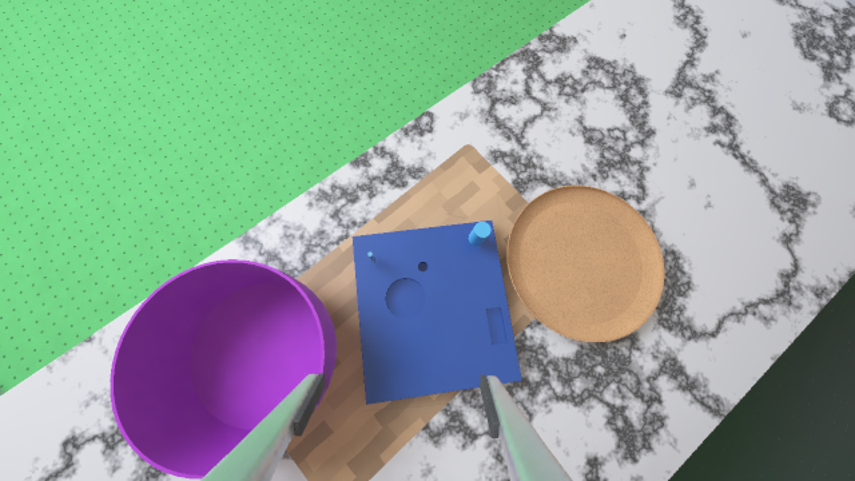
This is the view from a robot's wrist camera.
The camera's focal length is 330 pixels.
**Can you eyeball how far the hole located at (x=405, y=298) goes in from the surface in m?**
0.007

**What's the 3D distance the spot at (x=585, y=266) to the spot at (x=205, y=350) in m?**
0.451

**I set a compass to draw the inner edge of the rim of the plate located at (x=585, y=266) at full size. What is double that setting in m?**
0.188

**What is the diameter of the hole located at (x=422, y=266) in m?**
0.012

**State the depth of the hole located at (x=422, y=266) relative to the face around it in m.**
0.010

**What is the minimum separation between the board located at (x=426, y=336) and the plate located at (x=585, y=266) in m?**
0.008

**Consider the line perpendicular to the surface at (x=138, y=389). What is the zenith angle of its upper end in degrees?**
88

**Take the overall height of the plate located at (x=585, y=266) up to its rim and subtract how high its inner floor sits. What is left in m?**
0.012

